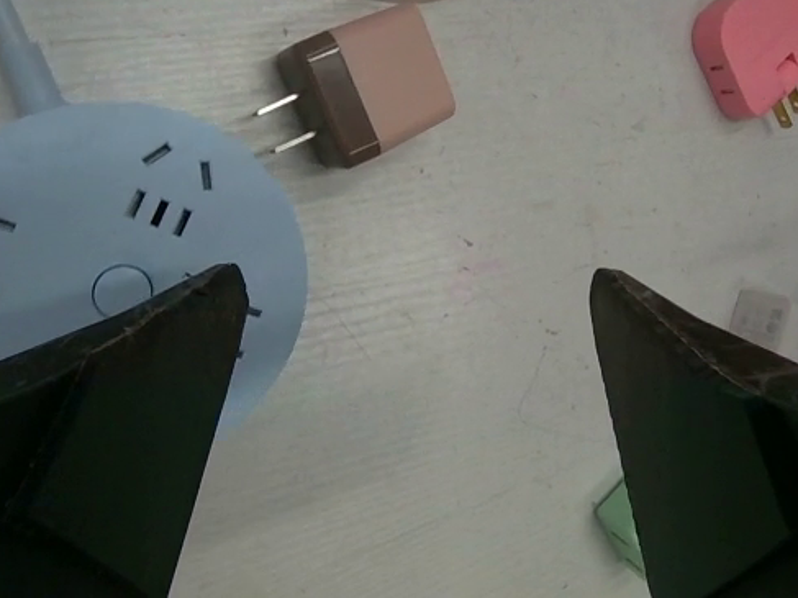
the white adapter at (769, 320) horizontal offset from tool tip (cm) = 16 right
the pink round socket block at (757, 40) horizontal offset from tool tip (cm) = 15 right
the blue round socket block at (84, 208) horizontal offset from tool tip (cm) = 9 left
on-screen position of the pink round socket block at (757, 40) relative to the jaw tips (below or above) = above
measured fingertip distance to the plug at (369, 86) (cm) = 7
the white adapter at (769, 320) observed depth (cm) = 30
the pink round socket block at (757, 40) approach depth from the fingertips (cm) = 16
